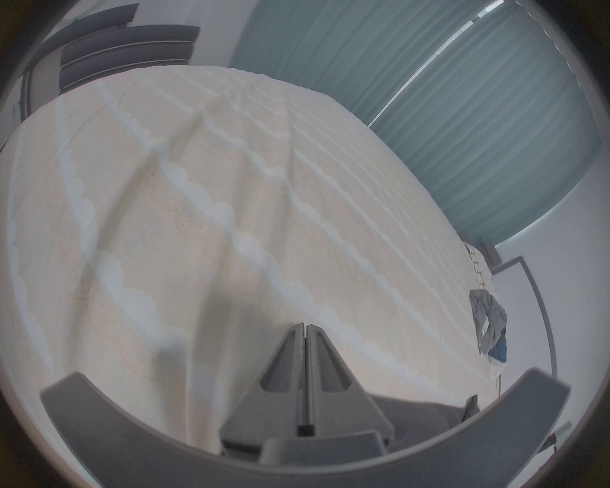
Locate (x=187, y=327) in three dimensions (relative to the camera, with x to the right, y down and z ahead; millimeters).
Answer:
(-61, 44, 70)

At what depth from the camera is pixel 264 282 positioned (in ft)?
0.34

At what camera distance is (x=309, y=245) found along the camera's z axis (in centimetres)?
14.2

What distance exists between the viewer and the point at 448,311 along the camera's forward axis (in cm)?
25.4

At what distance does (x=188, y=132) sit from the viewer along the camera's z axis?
4.88 inches

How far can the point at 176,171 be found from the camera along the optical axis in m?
0.10

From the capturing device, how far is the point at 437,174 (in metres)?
1.06

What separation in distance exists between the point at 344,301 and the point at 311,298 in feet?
0.11

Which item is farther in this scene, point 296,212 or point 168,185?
point 296,212

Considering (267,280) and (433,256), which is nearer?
(267,280)

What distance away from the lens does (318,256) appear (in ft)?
0.46

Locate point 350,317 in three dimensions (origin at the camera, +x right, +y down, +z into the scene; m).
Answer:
(0.039, 0.062, 0.129)

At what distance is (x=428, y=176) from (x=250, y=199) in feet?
5.08

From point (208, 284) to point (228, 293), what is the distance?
0.01 metres

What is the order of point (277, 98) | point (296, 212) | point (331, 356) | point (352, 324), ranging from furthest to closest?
1. point (277, 98)
2. point (296, 212)
3. point (352, 324)
4. point (331, 356)

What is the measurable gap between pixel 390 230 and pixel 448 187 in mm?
1437

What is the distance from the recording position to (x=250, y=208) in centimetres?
12.5

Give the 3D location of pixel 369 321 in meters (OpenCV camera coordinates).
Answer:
(0.061, 0.072, 0.138)

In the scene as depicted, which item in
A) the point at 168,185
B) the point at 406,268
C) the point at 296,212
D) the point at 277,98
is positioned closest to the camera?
the point at 168,185

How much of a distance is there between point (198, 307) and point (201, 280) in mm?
15

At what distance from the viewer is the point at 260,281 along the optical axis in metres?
0.10

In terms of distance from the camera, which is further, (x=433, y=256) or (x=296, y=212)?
(x=433, y=256)

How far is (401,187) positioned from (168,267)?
21.87 inches
